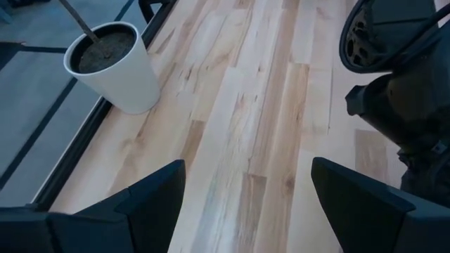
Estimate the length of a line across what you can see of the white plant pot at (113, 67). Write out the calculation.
Actual size ≈ 13.0 cm
Opposite edges: (99, 93), (140, 36)
Apparent size = √((140 - 99)² + (93 - 36)²) = 70 px
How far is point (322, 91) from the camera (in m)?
0.45
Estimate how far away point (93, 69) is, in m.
0.41
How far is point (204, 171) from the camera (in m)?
0.39
